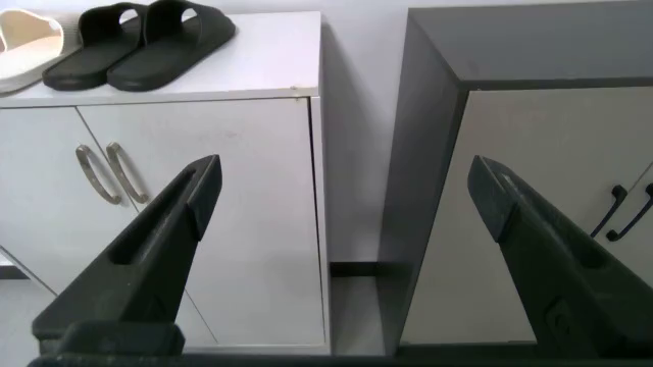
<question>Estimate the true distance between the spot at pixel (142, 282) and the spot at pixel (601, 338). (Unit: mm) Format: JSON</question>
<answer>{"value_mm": 95}</answer>
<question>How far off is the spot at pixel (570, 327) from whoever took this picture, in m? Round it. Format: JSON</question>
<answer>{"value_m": 0.08}</answer>
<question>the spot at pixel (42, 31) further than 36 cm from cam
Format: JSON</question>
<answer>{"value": true}</answer>
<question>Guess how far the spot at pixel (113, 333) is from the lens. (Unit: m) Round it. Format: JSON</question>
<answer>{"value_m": 0.06}</answer>
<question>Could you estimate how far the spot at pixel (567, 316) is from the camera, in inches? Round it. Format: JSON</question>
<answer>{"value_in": 3}</answer>
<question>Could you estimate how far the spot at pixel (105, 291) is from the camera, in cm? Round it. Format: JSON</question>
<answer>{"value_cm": 7}</answer>
